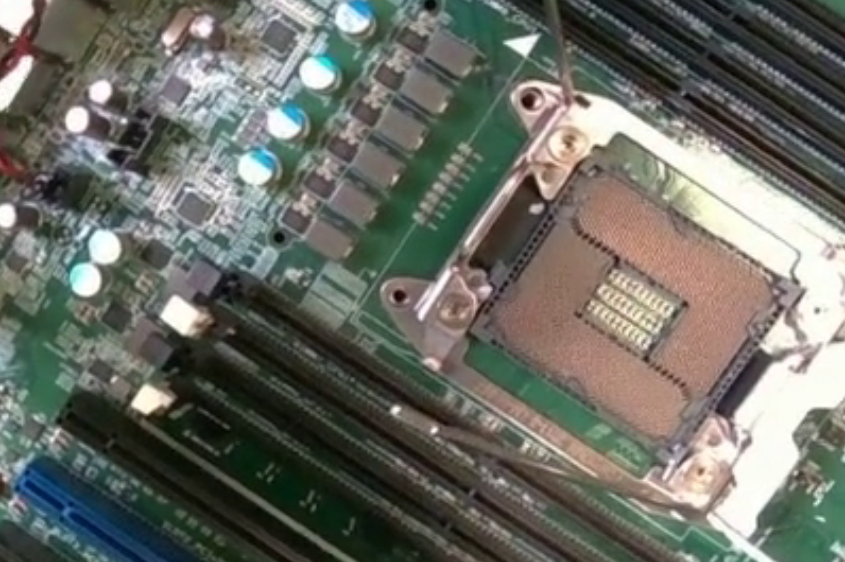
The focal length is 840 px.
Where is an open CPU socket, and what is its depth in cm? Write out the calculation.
Position in the image: (633, 312)
Endpoints: (548, 446), (735, 166)
Size in the image = sqrt((735 - 548)^2 + (446 - 166)^2) = 337 px
Physical size: about 8.0 cm
Distance = focal length * physical size / size in the image = 840 * 8.0 / 337 = 19.9 cm
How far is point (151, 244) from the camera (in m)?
0.208
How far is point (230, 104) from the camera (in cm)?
20.4
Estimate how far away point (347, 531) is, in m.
0.199
